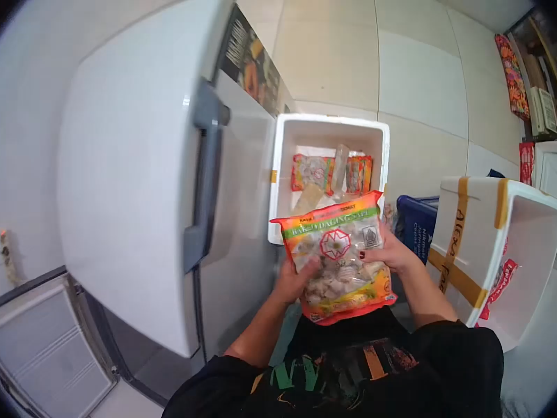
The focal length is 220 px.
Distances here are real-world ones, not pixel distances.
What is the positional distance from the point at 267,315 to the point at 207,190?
9.14 inches

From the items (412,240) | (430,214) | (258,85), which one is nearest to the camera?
(258,85)

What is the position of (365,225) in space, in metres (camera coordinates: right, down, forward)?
(0.138, 0.025, 0.320)

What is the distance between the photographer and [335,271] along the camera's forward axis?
1.113 ft

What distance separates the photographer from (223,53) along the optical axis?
332 millimetres

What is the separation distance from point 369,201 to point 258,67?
47.4 cm

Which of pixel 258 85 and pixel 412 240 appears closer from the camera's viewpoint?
pixel 258 85

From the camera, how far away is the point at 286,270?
1.197 ft

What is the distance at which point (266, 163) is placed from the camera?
802 mm

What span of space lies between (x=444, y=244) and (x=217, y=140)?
63.6 cm

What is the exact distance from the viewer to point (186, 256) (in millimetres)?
346

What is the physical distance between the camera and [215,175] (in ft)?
1.076

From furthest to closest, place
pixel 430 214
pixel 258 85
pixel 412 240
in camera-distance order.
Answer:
pixel 412 240, pixel 430 214, pixel 258 85

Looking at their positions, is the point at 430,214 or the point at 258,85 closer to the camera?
the point at 258,85

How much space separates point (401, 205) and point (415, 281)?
31.00 inches

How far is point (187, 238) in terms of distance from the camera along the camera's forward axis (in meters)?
0.340

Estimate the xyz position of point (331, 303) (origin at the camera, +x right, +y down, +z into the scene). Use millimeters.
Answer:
(92, 165, 342)

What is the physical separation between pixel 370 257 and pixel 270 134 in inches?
24.19

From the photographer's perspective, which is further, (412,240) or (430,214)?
(412,240)

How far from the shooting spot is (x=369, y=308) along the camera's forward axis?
0.329 meters

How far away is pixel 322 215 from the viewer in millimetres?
333

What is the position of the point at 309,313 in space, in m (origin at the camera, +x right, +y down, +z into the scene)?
(0.057, 0.190, 0.355)

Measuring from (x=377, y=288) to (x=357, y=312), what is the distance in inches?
2.35
